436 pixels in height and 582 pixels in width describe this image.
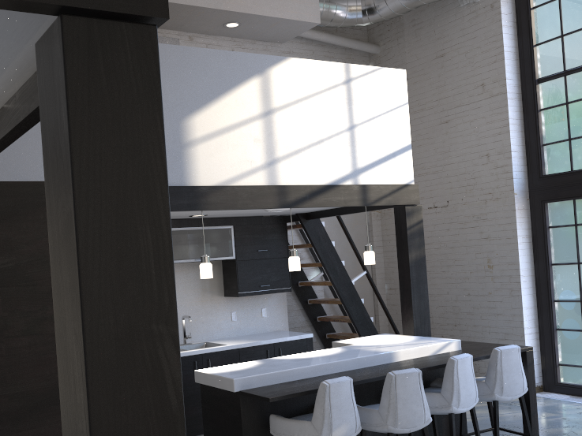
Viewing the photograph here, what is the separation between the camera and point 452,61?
8972 millimetres

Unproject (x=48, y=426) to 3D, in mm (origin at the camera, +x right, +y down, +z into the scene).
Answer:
(-1011, 872, 2832)

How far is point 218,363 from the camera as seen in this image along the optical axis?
7285mm

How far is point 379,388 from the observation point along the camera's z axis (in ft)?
18.4

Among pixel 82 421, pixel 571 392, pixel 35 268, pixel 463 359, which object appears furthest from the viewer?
pixel 571 392

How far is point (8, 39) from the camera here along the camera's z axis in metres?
1.43

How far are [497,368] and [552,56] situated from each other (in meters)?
4.17

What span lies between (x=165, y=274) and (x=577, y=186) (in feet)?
24.7

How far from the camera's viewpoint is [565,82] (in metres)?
8.05

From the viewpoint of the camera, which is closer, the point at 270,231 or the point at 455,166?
the point at 270,231

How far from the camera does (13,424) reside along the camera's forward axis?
276 cm

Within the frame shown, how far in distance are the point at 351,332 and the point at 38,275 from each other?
7273 mm

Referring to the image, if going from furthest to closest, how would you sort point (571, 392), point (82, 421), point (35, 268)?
1. point (571, 392)
2. point (35, 268)
3. point (82, 421)

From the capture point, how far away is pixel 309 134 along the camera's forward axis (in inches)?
242

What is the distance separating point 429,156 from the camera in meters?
9.33

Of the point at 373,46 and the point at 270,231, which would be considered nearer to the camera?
the point at 270,231

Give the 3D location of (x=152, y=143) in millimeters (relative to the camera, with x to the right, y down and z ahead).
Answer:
(-226, -120, 1134)

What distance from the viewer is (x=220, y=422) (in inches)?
202

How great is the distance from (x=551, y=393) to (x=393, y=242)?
2.91 m

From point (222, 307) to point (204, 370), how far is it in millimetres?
2824

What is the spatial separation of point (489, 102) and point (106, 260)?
803 centimetres

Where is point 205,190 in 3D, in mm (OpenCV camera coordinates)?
(-670, -216, 5486)

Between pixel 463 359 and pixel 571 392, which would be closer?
pixel 463 359
